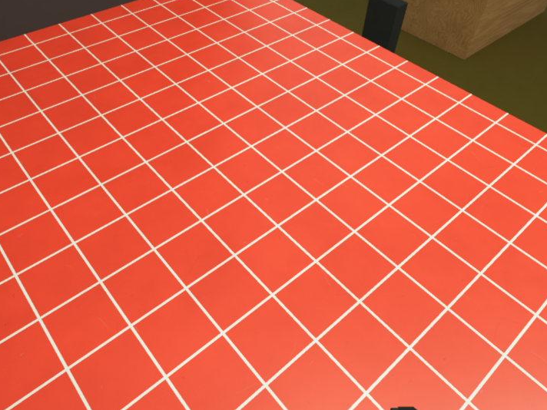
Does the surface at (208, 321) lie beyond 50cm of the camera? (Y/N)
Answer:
N
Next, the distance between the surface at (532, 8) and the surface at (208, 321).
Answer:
about 271cm
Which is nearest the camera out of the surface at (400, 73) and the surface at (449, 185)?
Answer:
the surface at (449, 185)
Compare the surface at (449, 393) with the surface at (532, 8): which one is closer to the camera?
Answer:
the surface at (449, 393)
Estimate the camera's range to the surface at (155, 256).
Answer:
about 30cm
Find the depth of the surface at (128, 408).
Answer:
about 23cm
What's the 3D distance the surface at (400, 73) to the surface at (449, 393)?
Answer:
about 34cm
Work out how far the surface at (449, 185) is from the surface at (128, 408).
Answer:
about 29cm
